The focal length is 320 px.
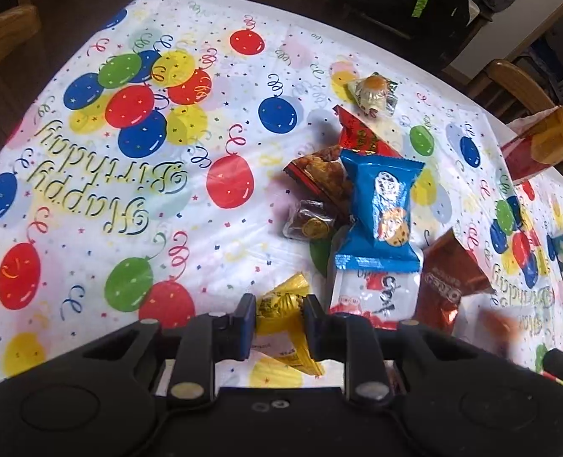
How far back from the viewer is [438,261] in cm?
24.9

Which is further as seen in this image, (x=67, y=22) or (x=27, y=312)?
(x=67, y=22)

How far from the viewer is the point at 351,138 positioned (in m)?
0.247

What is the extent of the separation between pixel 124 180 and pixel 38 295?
114 mm

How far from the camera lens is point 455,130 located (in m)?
0.373

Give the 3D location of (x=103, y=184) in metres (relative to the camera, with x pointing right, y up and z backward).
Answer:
(-0.141, 0.035, -0.219)

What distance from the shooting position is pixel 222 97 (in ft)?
0.907

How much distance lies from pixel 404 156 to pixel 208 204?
0.217 metres

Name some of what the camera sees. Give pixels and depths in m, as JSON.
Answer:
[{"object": "balloon tablecloth", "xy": [204, 215], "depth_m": 0.236}, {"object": "white-and-red packet", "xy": [372, 295], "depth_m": 0.227}, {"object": "brown packet", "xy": [444, 282], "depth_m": 0.236}, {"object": "small wrapped cake", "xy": [374, 95], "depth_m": 0.301}, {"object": "red packet", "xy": [359, 135], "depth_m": 0.245}, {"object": "blue cookie packet", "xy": [380, 211], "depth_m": 0.201}]

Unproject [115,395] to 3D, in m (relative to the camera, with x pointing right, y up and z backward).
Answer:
(-0.035, -0.036, -0.053)

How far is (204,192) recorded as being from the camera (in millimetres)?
242

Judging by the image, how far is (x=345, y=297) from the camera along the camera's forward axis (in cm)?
22.4

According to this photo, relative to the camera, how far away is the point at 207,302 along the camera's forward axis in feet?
0.710

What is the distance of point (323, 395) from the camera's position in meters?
0.061

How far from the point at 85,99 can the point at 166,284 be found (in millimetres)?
192

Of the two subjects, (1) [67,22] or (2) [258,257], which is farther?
(1) [67,22]

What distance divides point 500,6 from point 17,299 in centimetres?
223.0

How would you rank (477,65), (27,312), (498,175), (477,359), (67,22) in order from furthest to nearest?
1. (477,65)
2. (67,22)
3. (498,175)
4. (27,312)
5. (477,359)
